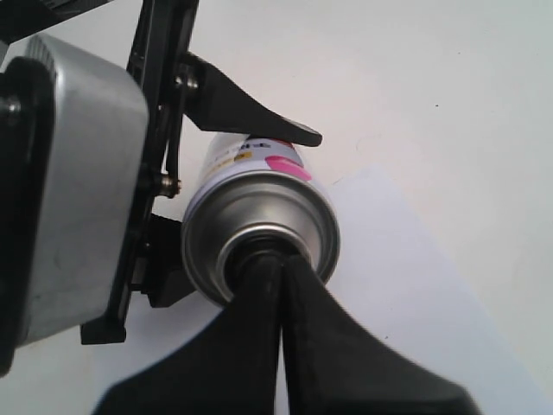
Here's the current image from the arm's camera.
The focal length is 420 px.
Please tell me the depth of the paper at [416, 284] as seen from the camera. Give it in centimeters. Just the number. 24.9
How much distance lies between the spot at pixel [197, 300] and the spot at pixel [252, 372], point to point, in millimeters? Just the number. 234
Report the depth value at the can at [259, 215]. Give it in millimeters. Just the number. 143
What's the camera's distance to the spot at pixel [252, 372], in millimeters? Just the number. 61
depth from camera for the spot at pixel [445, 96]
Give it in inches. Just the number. 13.5
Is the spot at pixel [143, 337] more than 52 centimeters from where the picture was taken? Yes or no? no
